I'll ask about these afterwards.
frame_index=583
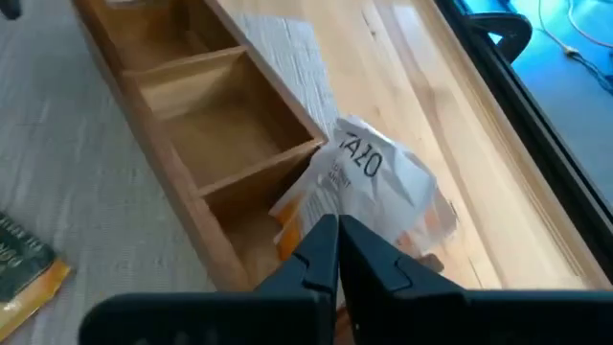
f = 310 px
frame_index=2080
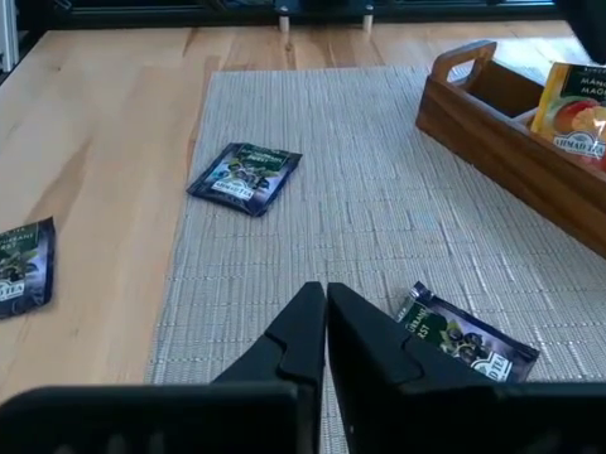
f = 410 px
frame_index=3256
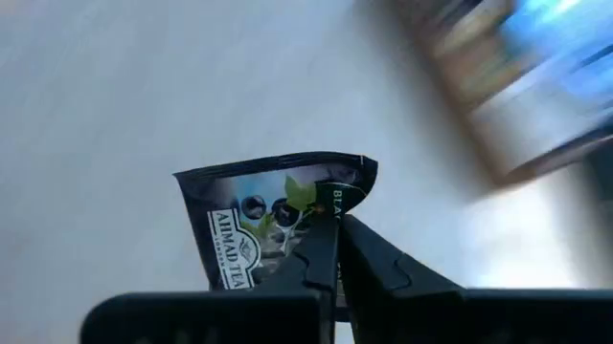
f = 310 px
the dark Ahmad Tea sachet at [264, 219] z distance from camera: 108 millimeters
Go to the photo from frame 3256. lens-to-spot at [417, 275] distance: 64 millimeters
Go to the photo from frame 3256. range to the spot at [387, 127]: 264 millimeters
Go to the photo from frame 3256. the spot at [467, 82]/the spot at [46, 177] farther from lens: the spot at [467, 82]
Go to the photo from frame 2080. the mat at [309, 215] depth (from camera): 301 millimeters
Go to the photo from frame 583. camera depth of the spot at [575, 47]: 2590 millimeters
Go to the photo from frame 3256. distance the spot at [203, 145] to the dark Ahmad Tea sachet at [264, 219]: 99 millimeters
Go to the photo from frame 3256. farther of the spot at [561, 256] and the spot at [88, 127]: the spot at [561, 256]
